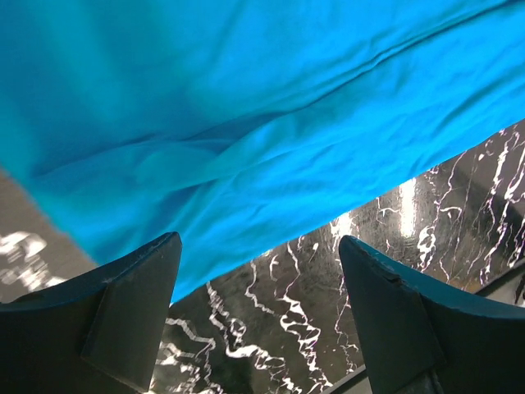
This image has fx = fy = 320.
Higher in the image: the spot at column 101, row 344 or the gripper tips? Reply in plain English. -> In the image, the gripper tips appear higher than the spot at column 101, row 344.
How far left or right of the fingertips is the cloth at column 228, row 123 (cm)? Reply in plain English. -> Relative to the jaws, the side-to-side position of the cloth at column 228, row 123 is 1.8 cm to the left.
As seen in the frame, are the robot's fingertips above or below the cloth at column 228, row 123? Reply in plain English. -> The robot's fingertips appear below the cloth at column 228, row 123 in the frame.
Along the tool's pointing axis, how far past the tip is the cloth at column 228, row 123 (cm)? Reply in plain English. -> Measured along the approach axis, the fingertips are short of the cloth at column 228, row 123 by 6.6 cm.
